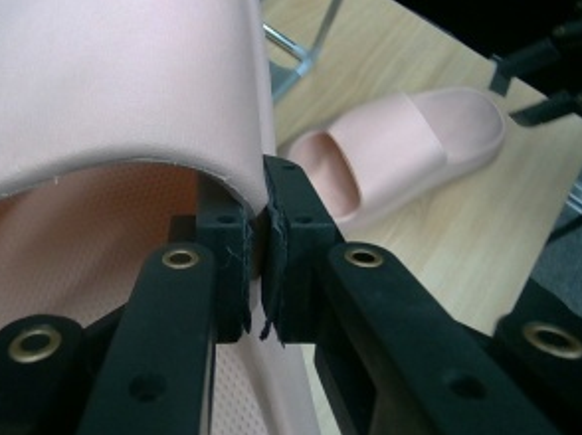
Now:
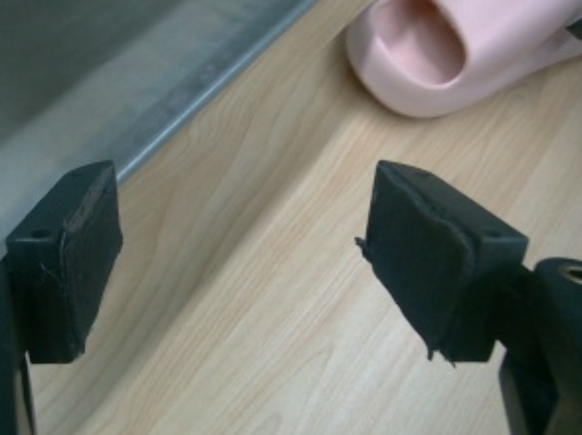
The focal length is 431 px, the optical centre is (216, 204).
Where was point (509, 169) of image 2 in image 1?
hidden
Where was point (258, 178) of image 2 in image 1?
hidden
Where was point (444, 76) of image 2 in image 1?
[348, 203]
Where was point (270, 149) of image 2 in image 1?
hidden
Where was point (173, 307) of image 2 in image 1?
hidden
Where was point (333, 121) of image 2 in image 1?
hidden
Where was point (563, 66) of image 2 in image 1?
[449, 182]
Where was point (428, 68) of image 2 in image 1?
[338, 193]
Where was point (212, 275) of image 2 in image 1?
hidden
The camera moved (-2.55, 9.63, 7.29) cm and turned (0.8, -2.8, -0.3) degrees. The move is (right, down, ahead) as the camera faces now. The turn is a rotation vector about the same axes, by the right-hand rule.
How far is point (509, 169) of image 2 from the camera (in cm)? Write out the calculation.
In image 1: hidden, so can't triangulate
Estimated depth ≈ 30.0 cm
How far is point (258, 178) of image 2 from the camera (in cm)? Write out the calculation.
In image 1: hidden, so can't triangulate
Estimated depth ≈ 28.7 cm
